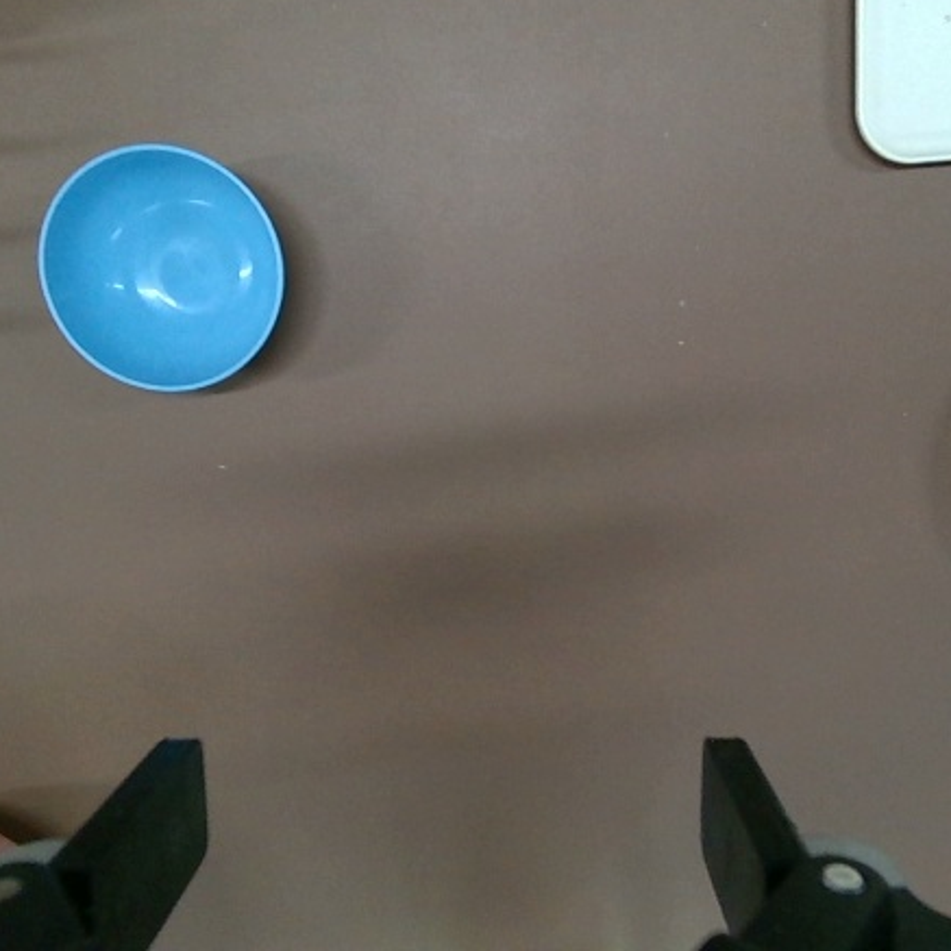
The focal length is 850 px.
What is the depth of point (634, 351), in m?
0.530
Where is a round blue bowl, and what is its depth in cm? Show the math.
Pixel: (162, 266)
Opposite edges: (161, 144), (161, 390)
Span in the image = 390 - 144 = 246 px
Physical span ≈ 13.8 cm
Distance = focal length × physical span / span in the image = 850 × 13.8 / 246 = 47.7 cm
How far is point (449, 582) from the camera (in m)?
0.557
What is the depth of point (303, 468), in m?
0.541
